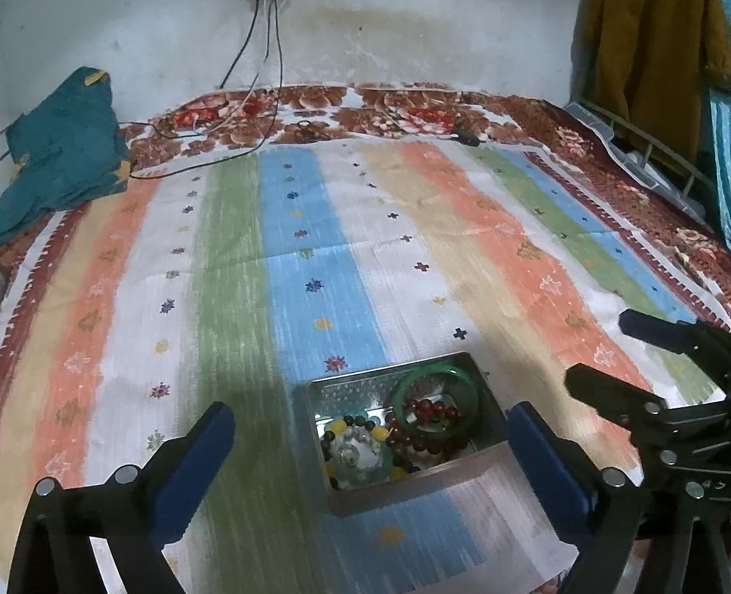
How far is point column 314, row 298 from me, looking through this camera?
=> Roughly 396 millimetres from the viewpoint.
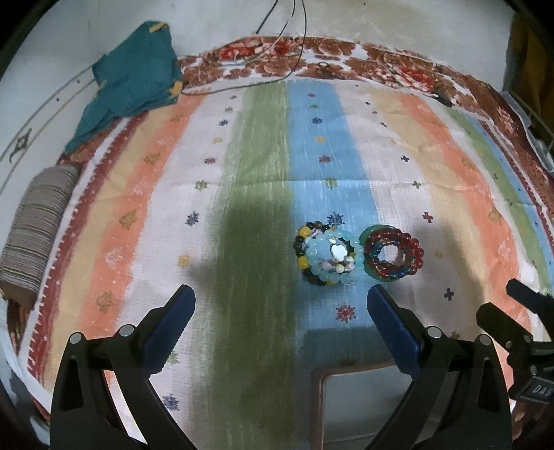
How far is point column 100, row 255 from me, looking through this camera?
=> Roughly 246 millimetres from the viewpoint.
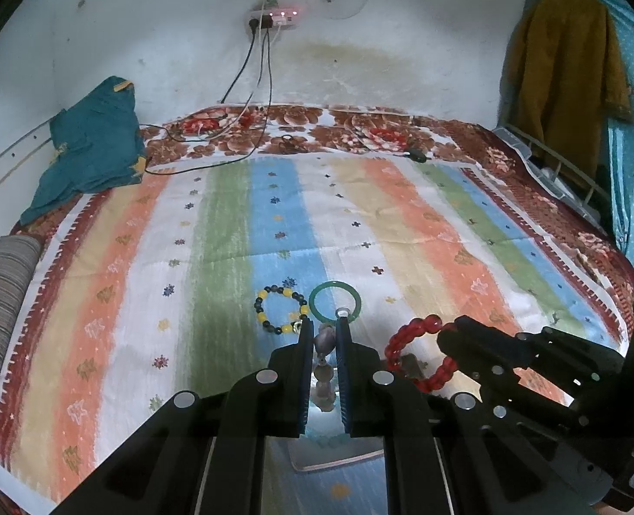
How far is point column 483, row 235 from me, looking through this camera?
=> Roughly 545 millimetres from the viewpoint.
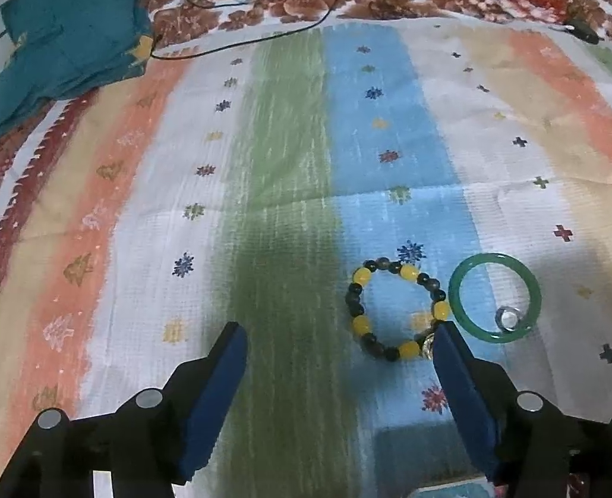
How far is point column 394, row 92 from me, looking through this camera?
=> Roughly 407 millimetres from the viewpoint.
